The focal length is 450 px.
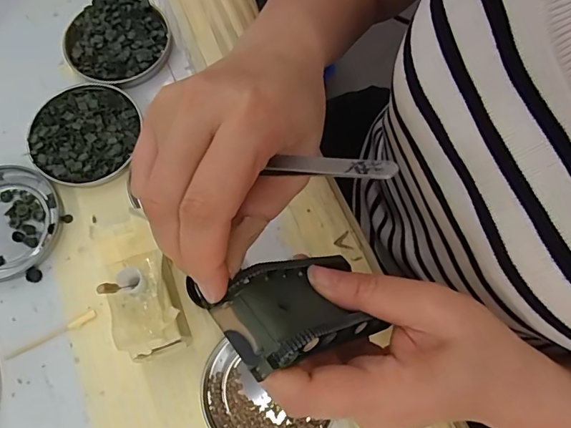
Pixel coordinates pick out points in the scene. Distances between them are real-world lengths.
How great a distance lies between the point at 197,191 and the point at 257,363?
71mm

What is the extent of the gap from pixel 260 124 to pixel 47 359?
0.217m

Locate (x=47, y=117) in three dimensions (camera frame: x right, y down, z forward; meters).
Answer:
(-0.170, -0.069, 0.319)

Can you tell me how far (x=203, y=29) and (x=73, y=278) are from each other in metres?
0.208

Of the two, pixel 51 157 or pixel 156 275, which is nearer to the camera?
pixel 156 275

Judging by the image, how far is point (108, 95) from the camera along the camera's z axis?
32.5 centimetres

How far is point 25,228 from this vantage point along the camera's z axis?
30.0 cm

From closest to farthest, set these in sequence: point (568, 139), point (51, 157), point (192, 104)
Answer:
point (192, 104)
point (568, 139)
point (51, 157)

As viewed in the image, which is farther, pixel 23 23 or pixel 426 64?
pixel 23 23

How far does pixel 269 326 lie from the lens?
18.0 cm

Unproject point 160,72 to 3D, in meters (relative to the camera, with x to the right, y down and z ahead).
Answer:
(-0.096, -0.109, 0.344)

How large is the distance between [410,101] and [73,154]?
227mm

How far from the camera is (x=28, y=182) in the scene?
0.315 metres

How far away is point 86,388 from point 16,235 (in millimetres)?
111

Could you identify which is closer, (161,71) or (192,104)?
(192,104)

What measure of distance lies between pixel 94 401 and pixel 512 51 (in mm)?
297

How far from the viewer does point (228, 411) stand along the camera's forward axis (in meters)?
0.267

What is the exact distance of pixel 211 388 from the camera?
0.272 m

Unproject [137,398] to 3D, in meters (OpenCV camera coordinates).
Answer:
(-0.089, 0.112, 0.270)

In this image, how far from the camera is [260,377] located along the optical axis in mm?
171

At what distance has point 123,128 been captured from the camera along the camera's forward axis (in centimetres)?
32.0

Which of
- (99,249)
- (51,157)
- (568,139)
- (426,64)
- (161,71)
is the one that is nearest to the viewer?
(568,139)

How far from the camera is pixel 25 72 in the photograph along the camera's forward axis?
0.381 metres
